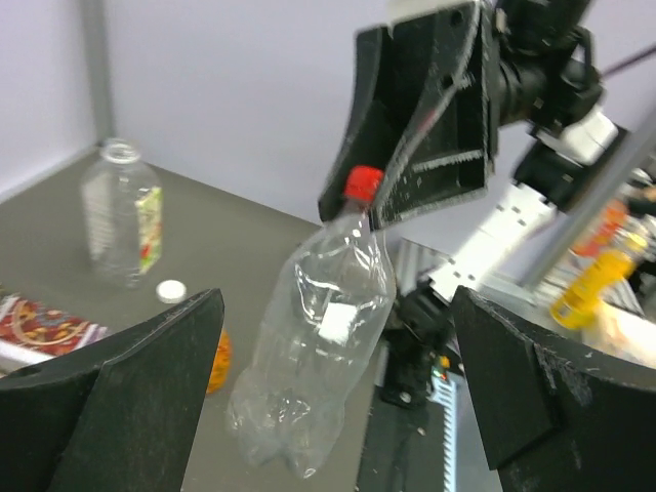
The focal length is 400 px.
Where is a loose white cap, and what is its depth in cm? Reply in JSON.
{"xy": [170, 291], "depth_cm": 63.1}
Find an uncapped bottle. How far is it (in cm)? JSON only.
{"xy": [121, 210], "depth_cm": 53.6}
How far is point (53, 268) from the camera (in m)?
0.62
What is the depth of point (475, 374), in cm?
12.4
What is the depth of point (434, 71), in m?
0.21
